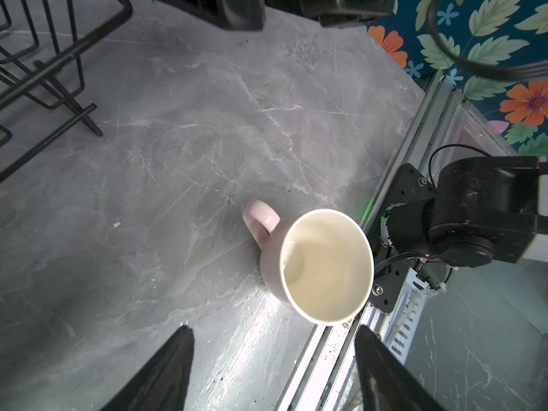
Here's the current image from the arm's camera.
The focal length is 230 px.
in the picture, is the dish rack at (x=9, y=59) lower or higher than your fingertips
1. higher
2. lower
1.

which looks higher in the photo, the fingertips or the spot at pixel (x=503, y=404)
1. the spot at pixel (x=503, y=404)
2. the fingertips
2.

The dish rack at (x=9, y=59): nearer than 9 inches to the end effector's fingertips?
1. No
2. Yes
1.

